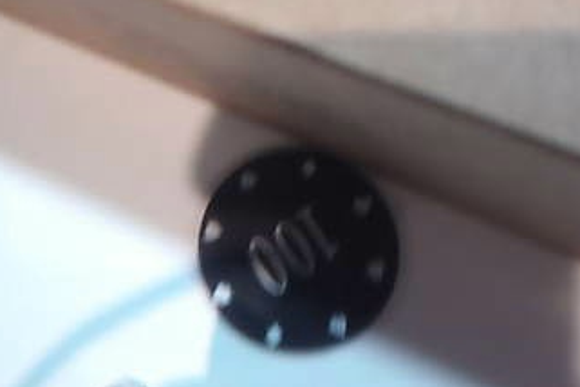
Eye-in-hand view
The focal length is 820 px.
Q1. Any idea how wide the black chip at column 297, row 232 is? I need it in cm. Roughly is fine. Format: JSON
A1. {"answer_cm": 4}

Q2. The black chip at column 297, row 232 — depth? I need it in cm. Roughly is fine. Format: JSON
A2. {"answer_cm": 16}

